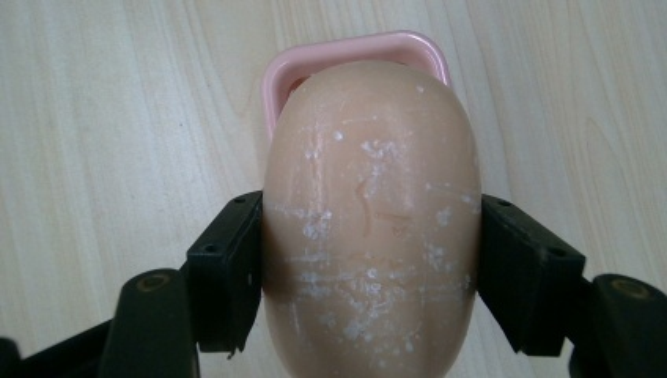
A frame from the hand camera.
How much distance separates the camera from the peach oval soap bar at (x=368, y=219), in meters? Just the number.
0.070
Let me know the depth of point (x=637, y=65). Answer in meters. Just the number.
0.192
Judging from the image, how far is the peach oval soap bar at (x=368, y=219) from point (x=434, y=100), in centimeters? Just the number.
3.1
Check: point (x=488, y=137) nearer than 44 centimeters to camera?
yes
